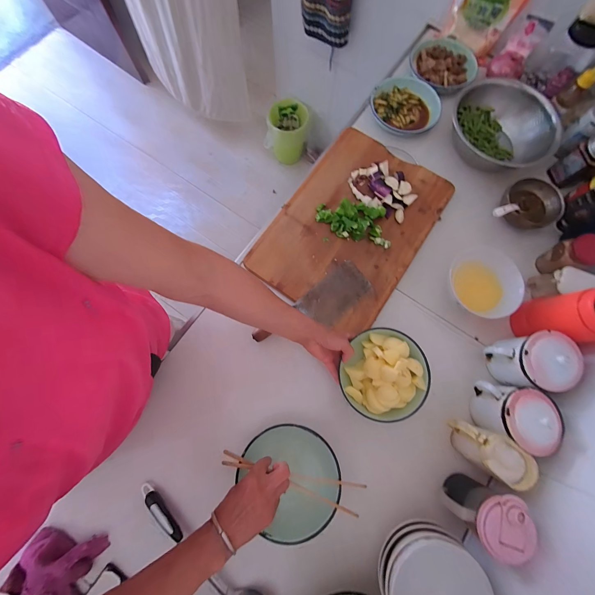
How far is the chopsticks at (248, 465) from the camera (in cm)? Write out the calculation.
Edge pixels: (223, 451), (364, 487)
Real size ≈ 25.0 cm
Size in the image = √((364 - 223)² + (487 - 451)²) = 146 px
Focal length ≈ 270 px
Distance = focal length × real size / size in the image = 270 × 25.0 / 146 = 46.2 cm
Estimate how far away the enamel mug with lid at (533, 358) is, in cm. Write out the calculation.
Edge pixels: (486, 363), (584, 363)
Real size ≈ 19.0 cm
Size in the image = 584 - 486 = 98 px
Distance = focal length × real size / size in the image = 270 × 19.0 / 98 = 52.3 cm
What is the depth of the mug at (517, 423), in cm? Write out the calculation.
Edge pixels: (473, 388), (563, 437)
Real size ≈ 19.0 cm
Size in the image = √((563 - 473)² + (437 - 388)²) = 102 px
Distance = focal length × real size / size in the image = 270 × 19.0 / 102 = 50.3 cm
